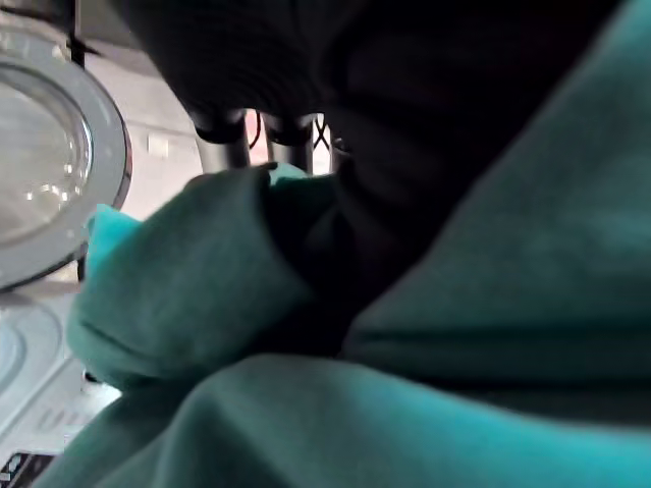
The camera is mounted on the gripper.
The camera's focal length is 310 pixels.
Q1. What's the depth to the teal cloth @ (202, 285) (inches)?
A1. 3.1 inches

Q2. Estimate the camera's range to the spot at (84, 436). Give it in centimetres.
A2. 8.3 centimetres

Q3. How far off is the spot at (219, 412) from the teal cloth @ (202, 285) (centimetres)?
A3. 3.0 centimetres

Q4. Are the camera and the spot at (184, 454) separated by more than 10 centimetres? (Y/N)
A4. N

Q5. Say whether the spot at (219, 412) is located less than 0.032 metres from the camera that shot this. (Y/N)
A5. N

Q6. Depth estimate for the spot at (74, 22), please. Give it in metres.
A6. 0.506 metres

